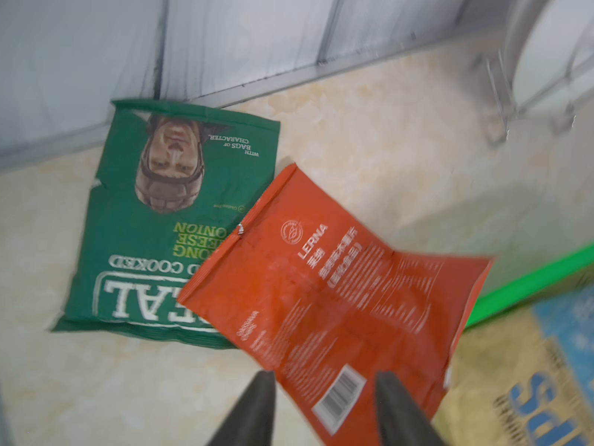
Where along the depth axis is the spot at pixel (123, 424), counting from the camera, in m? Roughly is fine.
Roughly 0.26 meters
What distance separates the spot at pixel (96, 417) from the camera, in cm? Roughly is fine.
Roughly 26 centimeters
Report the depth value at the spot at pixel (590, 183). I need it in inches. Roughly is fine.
Roughly 13 inches
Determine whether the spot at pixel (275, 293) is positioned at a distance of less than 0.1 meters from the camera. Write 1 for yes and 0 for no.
0
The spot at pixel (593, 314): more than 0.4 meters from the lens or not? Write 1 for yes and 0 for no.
0
